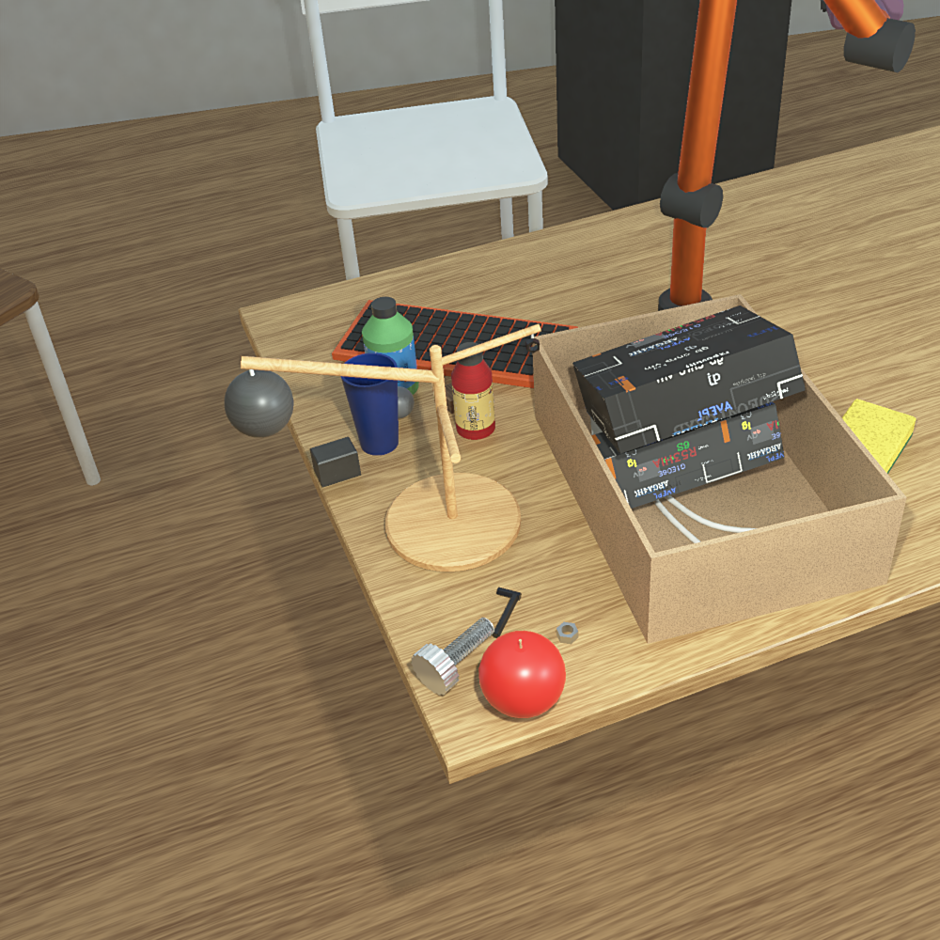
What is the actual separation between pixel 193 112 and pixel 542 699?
10.387 feet

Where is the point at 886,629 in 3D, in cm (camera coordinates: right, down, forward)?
(70.5, 26.9, 203.9)

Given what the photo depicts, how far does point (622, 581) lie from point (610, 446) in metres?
0.152

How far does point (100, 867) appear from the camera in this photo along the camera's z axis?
1.795 metres

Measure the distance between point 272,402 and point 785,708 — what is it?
3.689ft

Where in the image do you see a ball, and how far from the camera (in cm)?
[258, 403], 116.4 cm

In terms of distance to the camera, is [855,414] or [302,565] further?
[302,565]

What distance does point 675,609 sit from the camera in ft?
3.853

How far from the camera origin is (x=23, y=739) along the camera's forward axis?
1984mm

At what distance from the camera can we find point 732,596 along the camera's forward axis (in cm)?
118.4

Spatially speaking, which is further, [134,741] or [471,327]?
[134,741]

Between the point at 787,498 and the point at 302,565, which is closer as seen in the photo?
the point at 787,498

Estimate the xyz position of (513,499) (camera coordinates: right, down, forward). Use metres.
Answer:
(0.049, 0.033, 1.349)

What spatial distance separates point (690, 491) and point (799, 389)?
0.654ft

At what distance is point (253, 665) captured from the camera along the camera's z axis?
207.2 centimetres

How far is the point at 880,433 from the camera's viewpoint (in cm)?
137.2

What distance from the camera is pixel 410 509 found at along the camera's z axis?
134.9 cm

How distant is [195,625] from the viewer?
84.66 inches

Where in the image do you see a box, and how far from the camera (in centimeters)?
[688, 377], 118.9 centimeters
